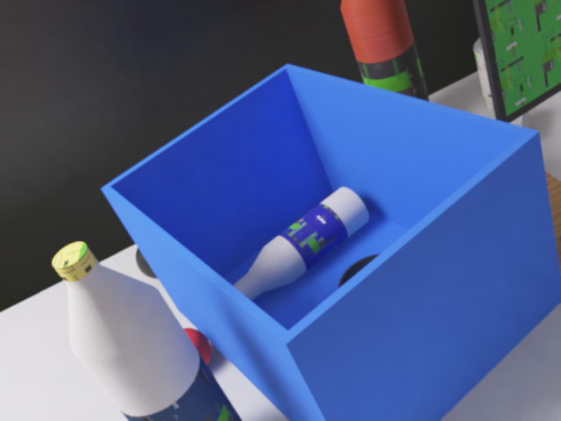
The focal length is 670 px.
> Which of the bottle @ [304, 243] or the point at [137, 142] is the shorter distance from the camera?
the bottle @ [304, 243]
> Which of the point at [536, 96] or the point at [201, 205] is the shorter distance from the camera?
the point at [536, 96]
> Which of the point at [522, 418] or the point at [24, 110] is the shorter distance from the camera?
the point at [522, 418]
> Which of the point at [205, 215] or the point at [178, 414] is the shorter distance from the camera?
the point at [178, 414]
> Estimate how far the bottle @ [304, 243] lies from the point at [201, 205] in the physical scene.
14.7 centimetres
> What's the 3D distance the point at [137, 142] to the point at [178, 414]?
76.8 centimetres
